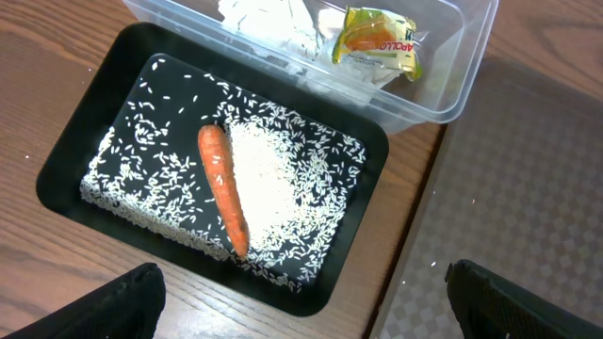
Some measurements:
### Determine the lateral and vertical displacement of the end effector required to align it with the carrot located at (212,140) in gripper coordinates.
The alignment correction needed for the carrot located at (212,140) in the gripper frame is 8.4 cm to the left and 2.9 cm down.

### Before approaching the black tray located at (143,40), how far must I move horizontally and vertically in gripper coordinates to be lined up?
The alignment correction needed for the black tray located at (143,40) in the gripper's own frame is 15.6 cm to the left and 5.5 cm up.

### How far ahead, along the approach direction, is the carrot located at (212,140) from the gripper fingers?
Depth-wise, along the approach, the carrot located at (212,140) lies in front of the fingers by 19.6 cm.

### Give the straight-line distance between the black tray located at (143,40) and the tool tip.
The straight-line distance between the gripper tips and the black tray located at (143,40) is 30.1 cm.

